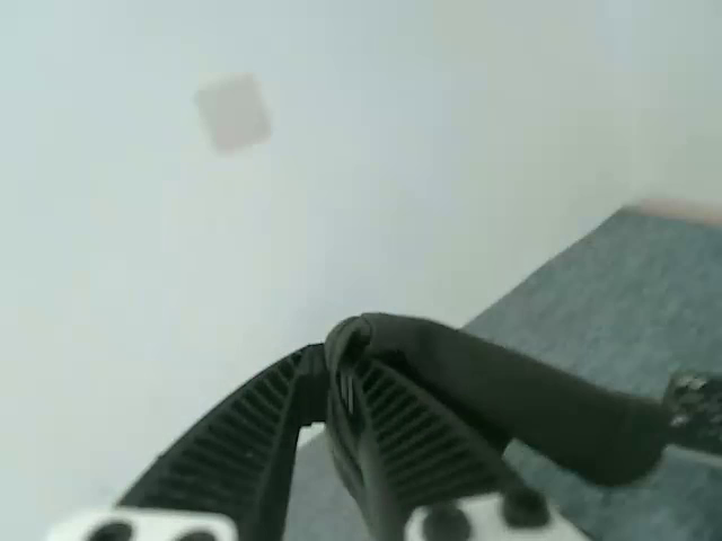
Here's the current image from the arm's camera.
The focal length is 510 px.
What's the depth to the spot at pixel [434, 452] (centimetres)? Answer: approx. 9.1 centimetres
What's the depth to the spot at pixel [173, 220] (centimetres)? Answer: approx. 47.3 centimetres
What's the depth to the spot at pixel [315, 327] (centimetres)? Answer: approx. 57.3 centimetres
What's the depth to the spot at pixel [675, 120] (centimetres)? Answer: approx. 67.8 centimetres
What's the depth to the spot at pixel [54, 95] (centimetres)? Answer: approx. 40.4 centimetres
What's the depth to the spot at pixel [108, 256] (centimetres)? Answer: approx. 45.3 centimetres
